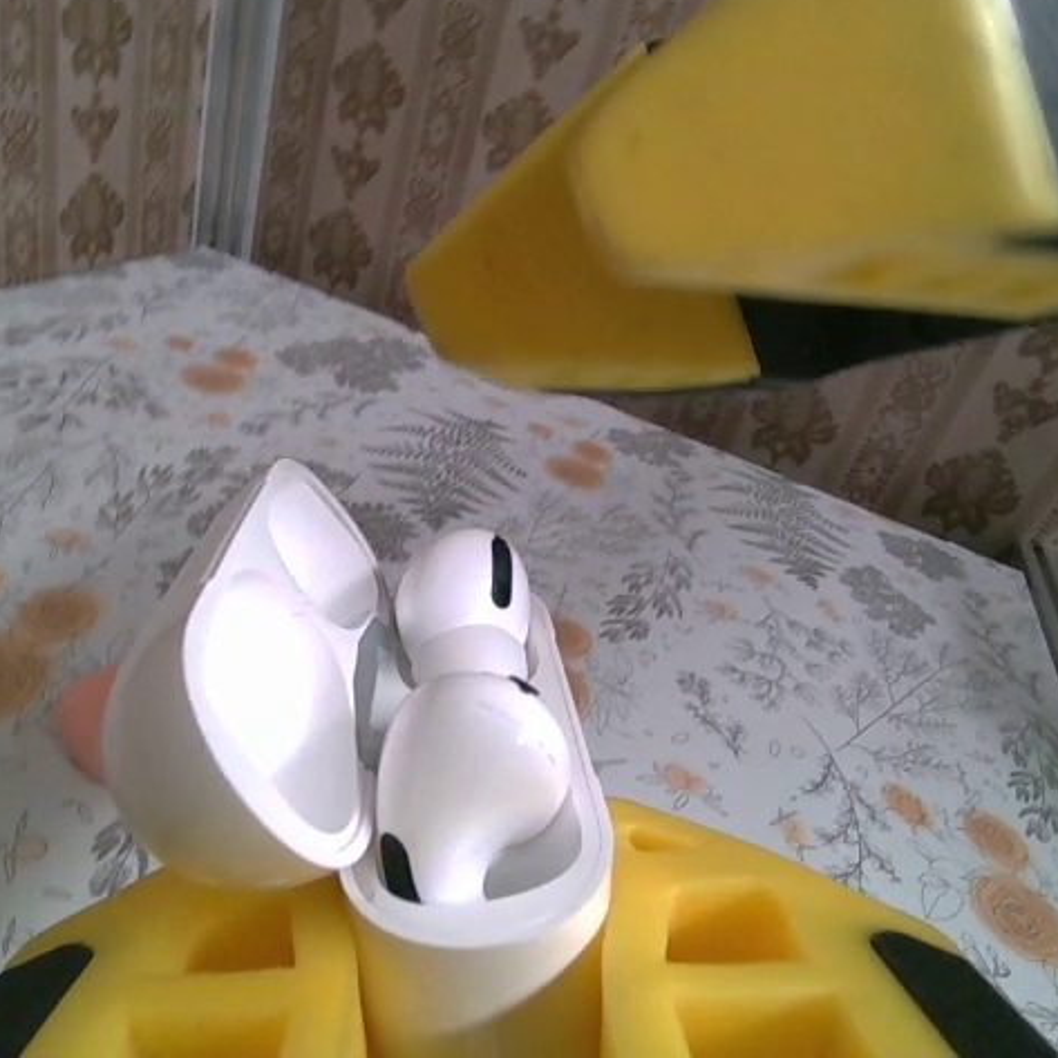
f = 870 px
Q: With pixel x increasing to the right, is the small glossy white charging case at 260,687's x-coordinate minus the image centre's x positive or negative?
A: Negative
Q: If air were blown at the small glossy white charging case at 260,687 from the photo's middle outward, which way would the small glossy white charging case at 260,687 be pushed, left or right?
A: Left
